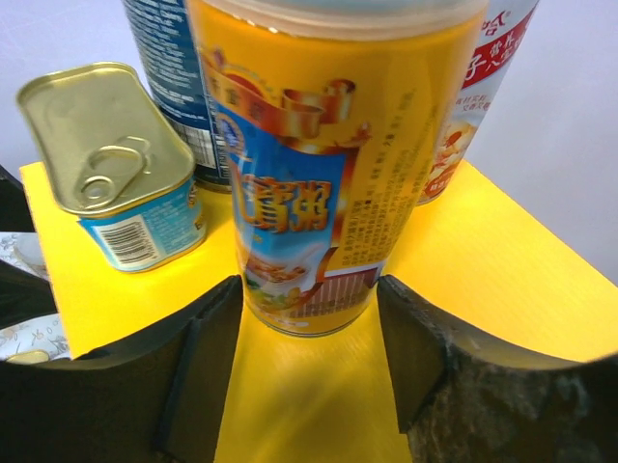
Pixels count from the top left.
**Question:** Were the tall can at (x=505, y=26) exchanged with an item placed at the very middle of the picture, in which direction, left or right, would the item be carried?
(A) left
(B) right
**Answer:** B

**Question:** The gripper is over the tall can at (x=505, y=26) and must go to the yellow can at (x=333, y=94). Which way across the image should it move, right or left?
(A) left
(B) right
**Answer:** A

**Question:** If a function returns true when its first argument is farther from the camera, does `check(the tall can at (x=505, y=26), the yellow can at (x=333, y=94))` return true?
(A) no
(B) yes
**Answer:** B

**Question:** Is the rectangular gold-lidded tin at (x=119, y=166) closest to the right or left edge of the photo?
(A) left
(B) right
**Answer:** A

